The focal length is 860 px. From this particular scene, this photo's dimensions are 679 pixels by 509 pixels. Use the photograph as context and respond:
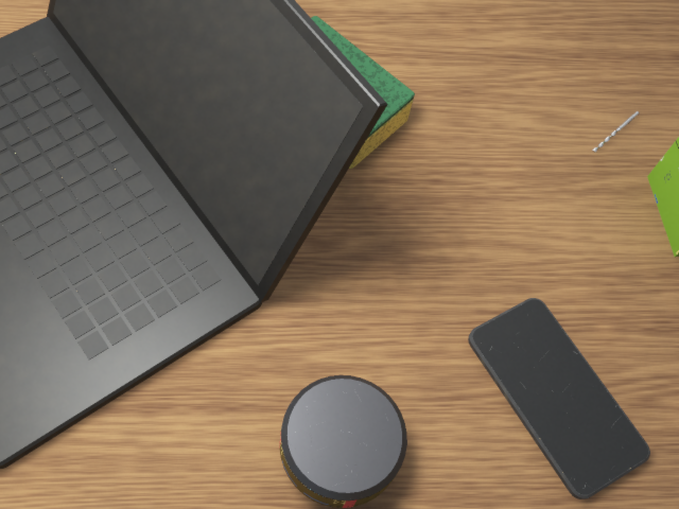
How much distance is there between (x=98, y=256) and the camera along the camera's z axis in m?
0.639

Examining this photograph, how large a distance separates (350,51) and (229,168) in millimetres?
171

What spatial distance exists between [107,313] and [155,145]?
0.141 m

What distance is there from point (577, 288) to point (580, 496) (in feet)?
0.533

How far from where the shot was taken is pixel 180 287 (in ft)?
2.081

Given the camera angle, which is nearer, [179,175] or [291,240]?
[291,240]

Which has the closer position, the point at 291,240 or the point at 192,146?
the point at 291,240

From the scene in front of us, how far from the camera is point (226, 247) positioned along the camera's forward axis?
0.648m

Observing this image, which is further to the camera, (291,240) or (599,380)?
(599,380)

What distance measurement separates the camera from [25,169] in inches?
26.26

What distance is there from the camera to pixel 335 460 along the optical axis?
56.7cm

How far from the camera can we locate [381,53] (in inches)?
30.19

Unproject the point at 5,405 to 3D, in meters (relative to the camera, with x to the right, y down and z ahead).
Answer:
(-0.228, 0.103, 0.584)

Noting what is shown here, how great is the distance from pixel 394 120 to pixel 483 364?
0.690ft

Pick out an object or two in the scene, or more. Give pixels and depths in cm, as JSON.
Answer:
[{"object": "phone", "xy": [558, 398], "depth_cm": 63.0}, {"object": "can", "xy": [343, 441], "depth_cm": 57.3}, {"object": "laptop", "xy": [102, 196], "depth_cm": 66.3}]

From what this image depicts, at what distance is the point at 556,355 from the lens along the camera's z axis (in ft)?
2.114

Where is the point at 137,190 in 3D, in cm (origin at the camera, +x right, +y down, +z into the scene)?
(-15.7, -5.0, 66.7)

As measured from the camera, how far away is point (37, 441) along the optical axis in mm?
577
